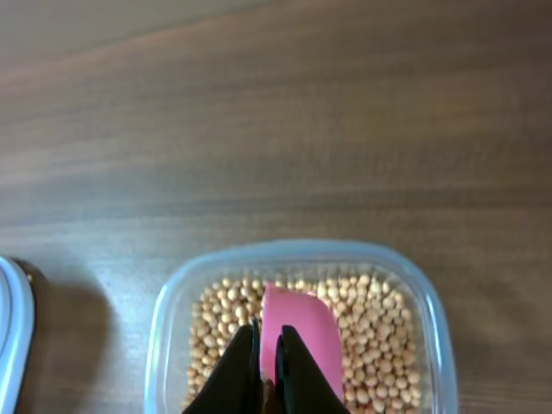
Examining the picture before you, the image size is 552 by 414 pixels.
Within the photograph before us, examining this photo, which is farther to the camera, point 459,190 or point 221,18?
point 221,18

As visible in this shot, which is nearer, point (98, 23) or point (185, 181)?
point (185, 181)

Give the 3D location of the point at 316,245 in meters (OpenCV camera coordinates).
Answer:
(0.023, 0.021, 0.209)

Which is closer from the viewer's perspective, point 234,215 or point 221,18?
point 234,215

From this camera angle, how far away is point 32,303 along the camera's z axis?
12.90 inches

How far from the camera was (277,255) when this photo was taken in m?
0.21

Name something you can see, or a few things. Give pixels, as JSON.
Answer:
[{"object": "pink scoop", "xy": [304, 331]}, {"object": "clear tub", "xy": [163, 334]}]

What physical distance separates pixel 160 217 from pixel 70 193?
0.12 meters

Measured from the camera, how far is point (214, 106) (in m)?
0.36

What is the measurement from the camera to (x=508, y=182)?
10.31 inches

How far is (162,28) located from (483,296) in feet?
1.37

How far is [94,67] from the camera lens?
43.7cm

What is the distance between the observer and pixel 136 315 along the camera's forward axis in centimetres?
30.4

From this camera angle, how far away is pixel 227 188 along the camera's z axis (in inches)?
12.78

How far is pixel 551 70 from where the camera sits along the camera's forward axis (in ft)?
0.93

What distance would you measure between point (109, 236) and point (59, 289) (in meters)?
0.07

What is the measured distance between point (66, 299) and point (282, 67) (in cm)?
29.3

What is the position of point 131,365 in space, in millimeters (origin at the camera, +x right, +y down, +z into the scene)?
(-114, 125, 290)
